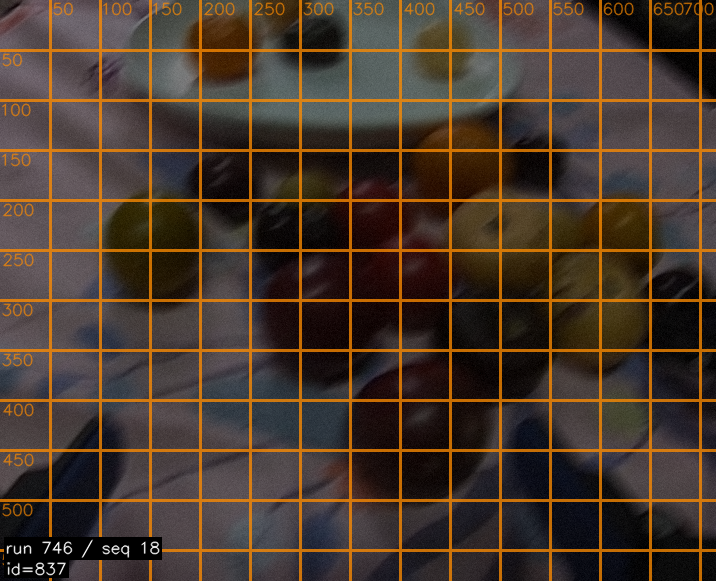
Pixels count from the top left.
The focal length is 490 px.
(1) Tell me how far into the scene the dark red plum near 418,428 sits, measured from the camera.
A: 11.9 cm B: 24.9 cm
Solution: A: 11.9 cm
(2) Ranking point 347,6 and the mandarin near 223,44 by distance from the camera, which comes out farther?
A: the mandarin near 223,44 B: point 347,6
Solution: B: point 347,6
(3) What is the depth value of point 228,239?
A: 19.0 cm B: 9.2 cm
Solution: A: 19.0 cm
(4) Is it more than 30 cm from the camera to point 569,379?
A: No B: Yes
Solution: A: No
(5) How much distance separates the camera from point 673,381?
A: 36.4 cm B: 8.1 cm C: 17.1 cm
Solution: C: 17.1 cm
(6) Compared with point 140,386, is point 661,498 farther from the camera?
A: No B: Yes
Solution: A: No
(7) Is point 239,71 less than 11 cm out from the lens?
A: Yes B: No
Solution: B: No
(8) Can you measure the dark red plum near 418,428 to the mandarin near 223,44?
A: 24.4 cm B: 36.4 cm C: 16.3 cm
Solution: A: 24.4 cm
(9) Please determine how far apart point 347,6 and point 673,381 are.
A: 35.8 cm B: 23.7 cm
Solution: A: 35.8 cm
